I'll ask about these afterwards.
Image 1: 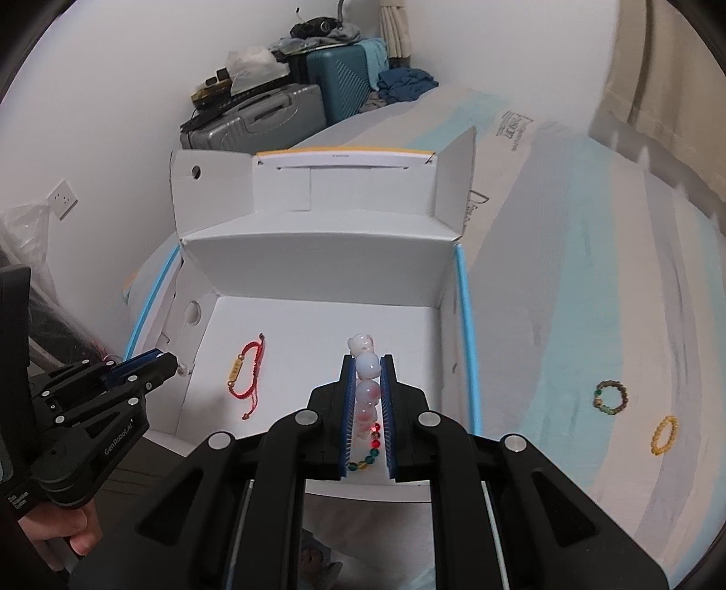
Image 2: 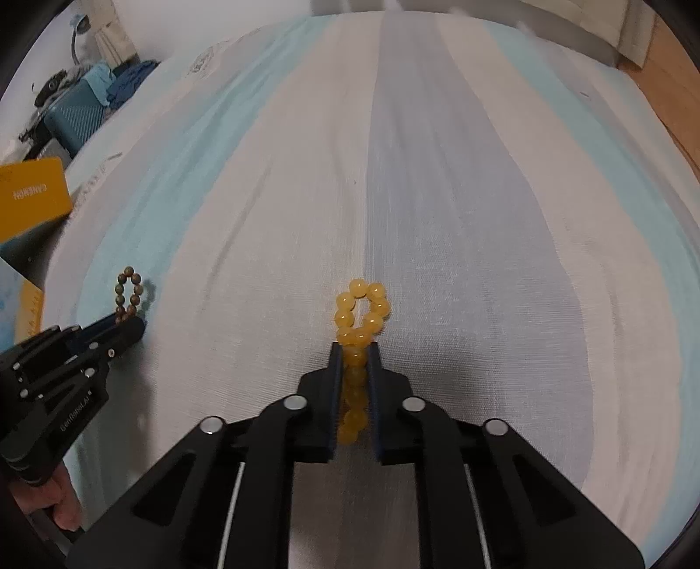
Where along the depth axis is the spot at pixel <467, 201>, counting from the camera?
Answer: 0.178 m
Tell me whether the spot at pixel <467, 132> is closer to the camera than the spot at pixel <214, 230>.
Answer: No
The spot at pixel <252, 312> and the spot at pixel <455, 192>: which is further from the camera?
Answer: The spot at pixel <455, 192>
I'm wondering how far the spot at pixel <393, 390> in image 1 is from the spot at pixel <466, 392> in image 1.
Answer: 0.124 m
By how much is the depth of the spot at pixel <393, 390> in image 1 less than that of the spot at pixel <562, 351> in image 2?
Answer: 0.033 m
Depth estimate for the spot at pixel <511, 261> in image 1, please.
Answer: 0.406 m
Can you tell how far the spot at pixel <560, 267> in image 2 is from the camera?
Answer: 0.149 m
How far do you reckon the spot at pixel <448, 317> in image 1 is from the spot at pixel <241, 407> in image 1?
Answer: 0.263 m
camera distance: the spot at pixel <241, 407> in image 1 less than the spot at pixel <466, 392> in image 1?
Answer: No
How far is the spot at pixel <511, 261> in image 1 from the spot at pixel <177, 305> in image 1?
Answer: 0.489 m
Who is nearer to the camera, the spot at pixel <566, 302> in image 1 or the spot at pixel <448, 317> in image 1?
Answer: The spot at pixel <448, 317> in image 1
